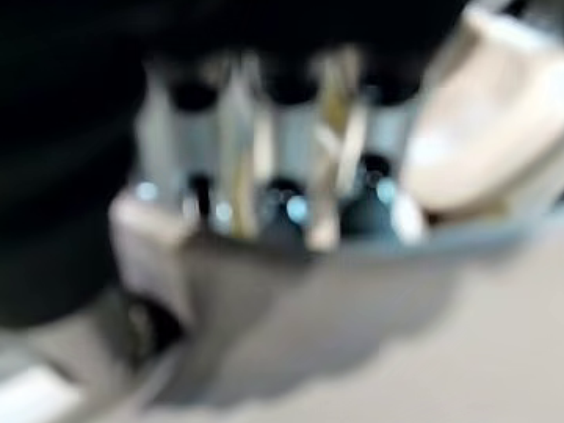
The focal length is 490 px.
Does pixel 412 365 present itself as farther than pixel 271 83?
No

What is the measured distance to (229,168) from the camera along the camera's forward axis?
0.131 m

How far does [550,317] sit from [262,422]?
55mm

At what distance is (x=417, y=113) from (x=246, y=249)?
0.169 feet

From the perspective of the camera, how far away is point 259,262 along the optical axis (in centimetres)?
10.4

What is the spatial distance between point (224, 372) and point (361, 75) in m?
0.070

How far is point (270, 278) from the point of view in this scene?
0.338ft

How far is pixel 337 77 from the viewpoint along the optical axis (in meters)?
0.118

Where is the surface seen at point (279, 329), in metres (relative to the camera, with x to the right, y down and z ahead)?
(0.000, 0.025, 0.101)

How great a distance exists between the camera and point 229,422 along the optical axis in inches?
3.68

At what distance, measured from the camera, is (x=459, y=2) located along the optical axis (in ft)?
0.278

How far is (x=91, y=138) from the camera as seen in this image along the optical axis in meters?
0.066

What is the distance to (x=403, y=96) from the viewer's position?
0.370 ft

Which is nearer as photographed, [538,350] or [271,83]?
[538,350]

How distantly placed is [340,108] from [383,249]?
0.040 m

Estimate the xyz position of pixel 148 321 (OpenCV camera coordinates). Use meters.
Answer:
(-0.031, 0.025, 0.110)

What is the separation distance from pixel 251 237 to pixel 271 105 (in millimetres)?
29

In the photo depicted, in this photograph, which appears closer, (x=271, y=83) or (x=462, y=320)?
(x=462, y=320)

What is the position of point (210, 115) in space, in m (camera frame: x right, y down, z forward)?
(-0.016, -0.022, 0.117)

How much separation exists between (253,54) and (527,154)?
21.8 centimetres

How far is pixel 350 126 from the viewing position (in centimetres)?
12.2

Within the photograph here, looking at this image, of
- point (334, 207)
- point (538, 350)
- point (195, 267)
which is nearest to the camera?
point (538, 350)

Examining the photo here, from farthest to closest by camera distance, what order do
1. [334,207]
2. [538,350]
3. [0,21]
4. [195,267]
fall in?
[334,207]
[195,267]
[538,350]
[0,21]
